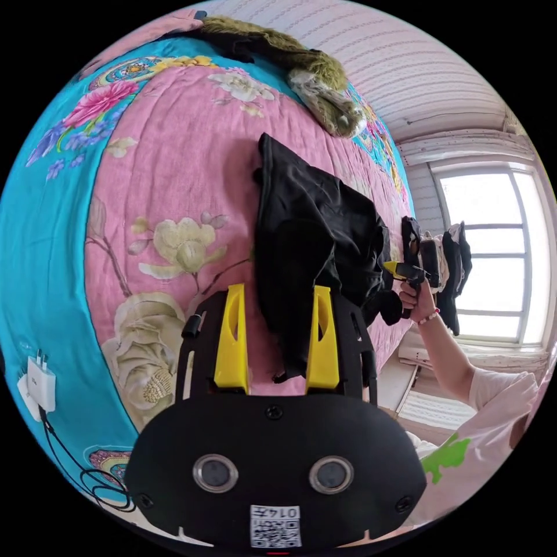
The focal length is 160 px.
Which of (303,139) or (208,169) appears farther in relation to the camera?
(303,139)

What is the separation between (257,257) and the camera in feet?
0.543

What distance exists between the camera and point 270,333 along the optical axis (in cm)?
18.3

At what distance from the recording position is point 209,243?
0.453ft

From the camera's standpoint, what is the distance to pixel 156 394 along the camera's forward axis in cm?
10.1

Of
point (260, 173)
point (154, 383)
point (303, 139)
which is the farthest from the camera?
point (303, 139)

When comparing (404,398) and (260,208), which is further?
(404,398)

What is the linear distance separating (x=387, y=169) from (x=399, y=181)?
311mm

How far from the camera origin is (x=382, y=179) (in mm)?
484

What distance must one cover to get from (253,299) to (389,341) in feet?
1.963

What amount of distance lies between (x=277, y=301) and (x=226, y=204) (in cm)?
11.0

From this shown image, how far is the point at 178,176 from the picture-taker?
11.4 centimetres

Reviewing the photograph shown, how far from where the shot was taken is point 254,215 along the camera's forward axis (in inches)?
6.41

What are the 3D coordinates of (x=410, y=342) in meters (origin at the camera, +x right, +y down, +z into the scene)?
(1.517, 0.681, 1.454)

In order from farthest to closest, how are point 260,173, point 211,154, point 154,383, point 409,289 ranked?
1. point 409,289
2. point 260,173
3. point 211,154
4. point 154,383

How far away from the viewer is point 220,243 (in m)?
0.144

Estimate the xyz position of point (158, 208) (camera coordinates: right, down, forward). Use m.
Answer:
(-0.105, -0.065, 0.108)

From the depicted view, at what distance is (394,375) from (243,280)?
1892mm

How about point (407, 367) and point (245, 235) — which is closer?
point (245, 235)

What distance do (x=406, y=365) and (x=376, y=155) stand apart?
1972 millimetres

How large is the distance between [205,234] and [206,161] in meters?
0.081

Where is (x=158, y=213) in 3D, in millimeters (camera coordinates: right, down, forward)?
(-104, -60, 108)

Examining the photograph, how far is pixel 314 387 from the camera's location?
0.061 metres
